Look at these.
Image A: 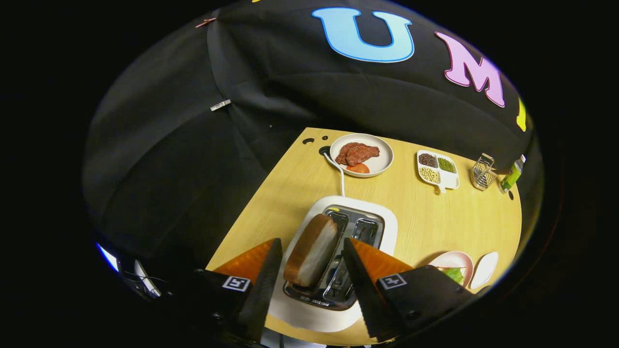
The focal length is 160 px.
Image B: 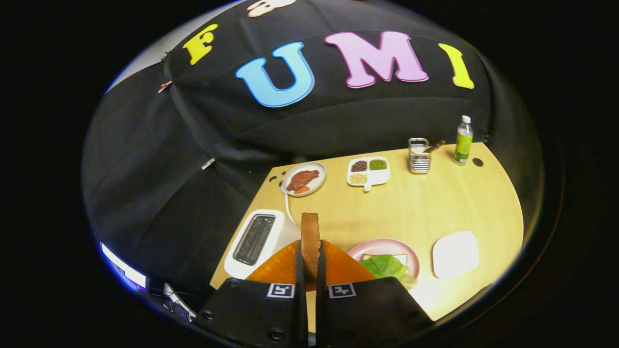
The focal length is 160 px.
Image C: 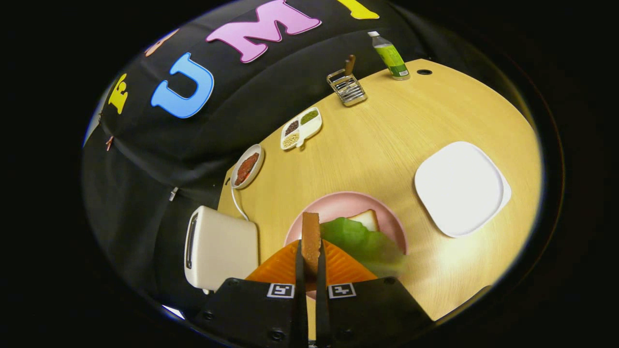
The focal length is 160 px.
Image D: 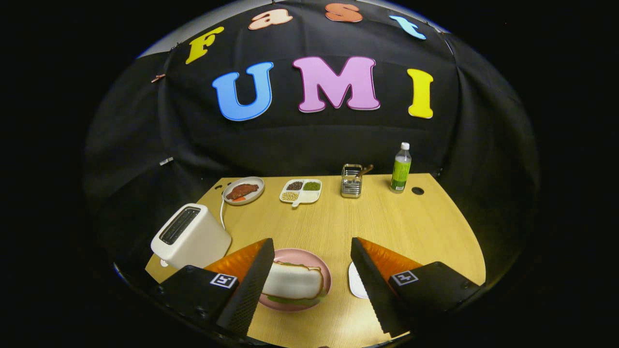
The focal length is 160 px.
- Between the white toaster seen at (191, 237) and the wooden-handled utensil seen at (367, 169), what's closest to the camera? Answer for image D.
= white toaster
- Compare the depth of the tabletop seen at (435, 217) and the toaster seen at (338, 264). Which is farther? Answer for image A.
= tabletop
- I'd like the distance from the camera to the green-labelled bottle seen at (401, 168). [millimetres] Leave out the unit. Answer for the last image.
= 494
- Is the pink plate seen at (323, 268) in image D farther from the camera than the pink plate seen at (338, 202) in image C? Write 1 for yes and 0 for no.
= 1
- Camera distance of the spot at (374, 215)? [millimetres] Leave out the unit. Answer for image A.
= 188
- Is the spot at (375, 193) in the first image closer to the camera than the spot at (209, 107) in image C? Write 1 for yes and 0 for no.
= 1
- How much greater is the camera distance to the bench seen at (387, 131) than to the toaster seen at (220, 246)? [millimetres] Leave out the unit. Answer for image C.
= 42
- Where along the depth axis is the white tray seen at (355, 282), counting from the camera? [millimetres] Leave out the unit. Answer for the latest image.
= 274
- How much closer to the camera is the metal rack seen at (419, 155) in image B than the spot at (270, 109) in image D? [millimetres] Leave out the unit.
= 185
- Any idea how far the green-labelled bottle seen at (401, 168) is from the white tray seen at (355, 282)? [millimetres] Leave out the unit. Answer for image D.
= 434
